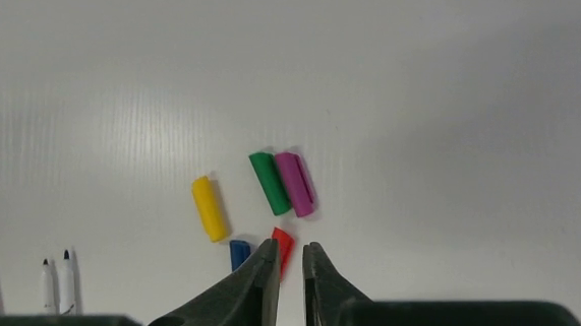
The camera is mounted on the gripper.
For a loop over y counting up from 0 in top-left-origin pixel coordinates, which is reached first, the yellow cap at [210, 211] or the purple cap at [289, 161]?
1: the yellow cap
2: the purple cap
2
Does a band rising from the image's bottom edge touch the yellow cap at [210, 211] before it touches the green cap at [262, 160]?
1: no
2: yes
2
